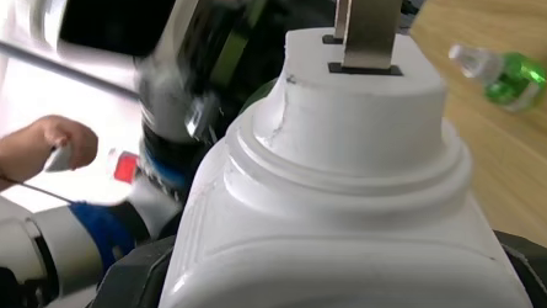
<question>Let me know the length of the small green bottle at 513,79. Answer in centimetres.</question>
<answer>8.2cm.</answer>
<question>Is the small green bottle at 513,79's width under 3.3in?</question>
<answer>Yes.</answer>
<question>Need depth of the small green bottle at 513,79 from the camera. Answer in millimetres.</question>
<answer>395mm.</answer>
